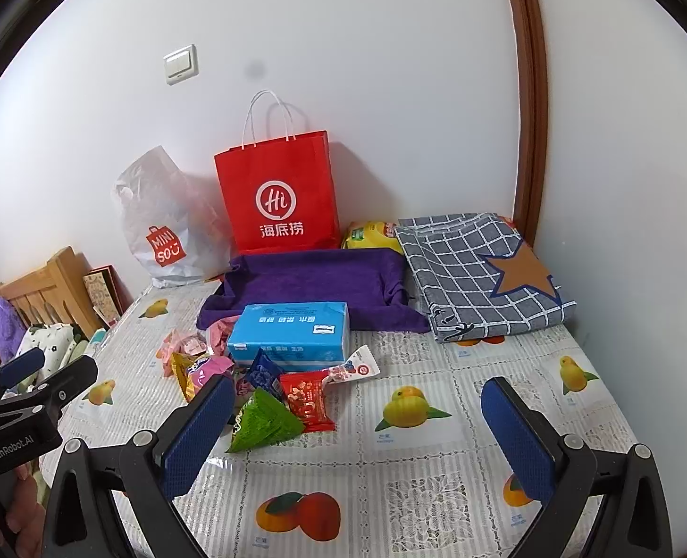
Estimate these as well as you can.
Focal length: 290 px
Find the distance between pixel [589, 339] and the camera.
Answer:
Approximately 41.4 centimeters
camera to pixel [196, 264] distance pls
Answer:
Approximately 59.9 centimeters
Could you estimate how far pixel [590, 182] is from the camera?
Answer:
Approximately 37.8 centimeters
Could you estimate how far pixel [326, 86] is from the camera?
Answer:
Approximately 52.8 centimeters
Find the distance between pixel [450, 352] and the camera.
Answer:
Approximately 37.5 centimeters
Give the depth of pixel [339, 483] relative to the camera.
Answer:
Approximately 23.6 centimeters
Does pixel [311, 430] lie beyond 52 centimeters of the camera?
Answer:
No
